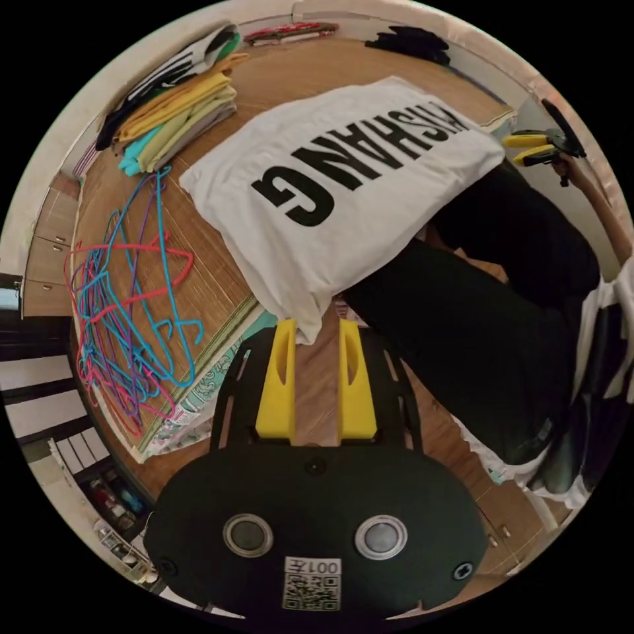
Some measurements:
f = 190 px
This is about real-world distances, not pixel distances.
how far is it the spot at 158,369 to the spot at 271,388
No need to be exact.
0.30 m
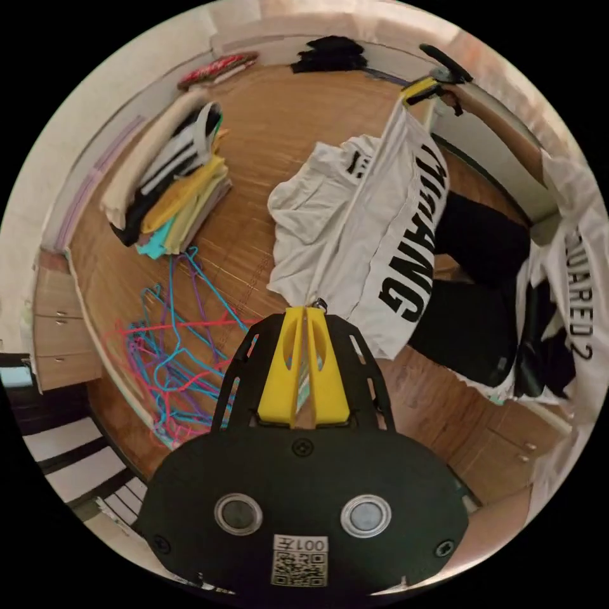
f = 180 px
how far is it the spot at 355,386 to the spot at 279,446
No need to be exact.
0.04 m
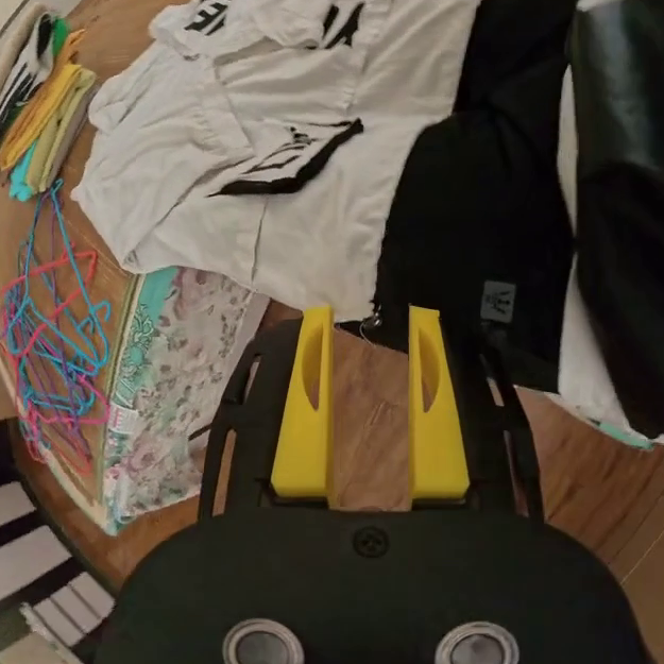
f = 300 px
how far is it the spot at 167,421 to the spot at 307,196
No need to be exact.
0.55 m
